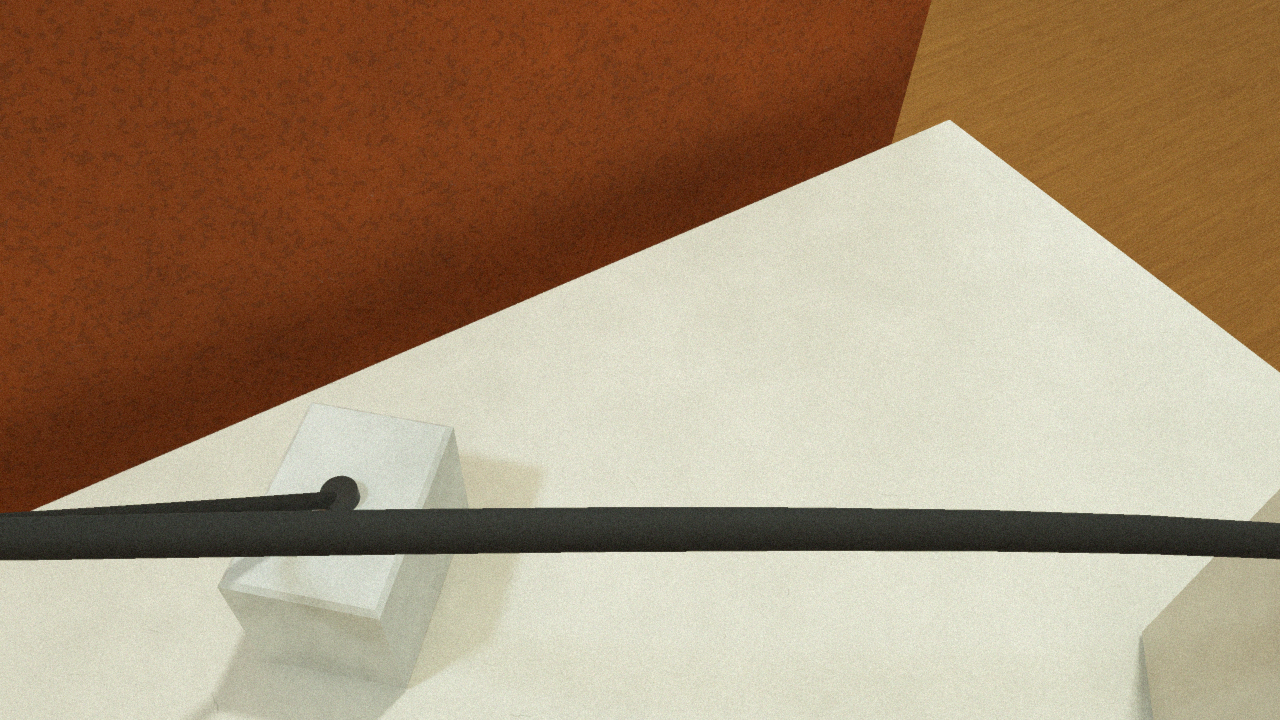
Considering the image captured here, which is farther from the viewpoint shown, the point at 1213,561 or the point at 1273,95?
the point at 1273,95

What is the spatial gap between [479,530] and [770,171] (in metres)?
0.52

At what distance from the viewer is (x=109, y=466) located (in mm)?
487

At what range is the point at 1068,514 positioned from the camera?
0.15 m

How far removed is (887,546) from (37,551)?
114 mm

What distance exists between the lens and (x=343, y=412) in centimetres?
37.6

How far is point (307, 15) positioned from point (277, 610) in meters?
0.22

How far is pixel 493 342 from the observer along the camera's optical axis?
0.48 metres

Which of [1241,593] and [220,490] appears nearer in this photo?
[1241,593]

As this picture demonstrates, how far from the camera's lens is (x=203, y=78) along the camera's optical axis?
381mm

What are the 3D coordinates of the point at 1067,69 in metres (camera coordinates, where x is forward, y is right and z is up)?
(1.802, 0.763, 0.518)

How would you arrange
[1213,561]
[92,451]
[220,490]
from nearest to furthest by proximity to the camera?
[1213,561], [220,490], [92,451]

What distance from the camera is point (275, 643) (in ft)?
1.19

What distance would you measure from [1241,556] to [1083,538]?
1.36 inches

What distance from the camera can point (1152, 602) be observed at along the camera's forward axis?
40.5 centimetres

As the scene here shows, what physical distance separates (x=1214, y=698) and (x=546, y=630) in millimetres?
232

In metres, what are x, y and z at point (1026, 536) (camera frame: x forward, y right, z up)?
(0.143, 0.055, -0.025)

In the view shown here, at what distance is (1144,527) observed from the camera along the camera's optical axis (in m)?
0.15

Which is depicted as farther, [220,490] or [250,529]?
[220,490]

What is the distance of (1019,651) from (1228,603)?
81 mm

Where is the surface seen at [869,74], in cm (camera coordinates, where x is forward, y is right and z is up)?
(60.9, 13.9, 17.2)

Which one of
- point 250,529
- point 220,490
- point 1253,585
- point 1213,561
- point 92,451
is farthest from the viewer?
point 92,451

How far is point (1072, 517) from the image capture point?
0.15 metres
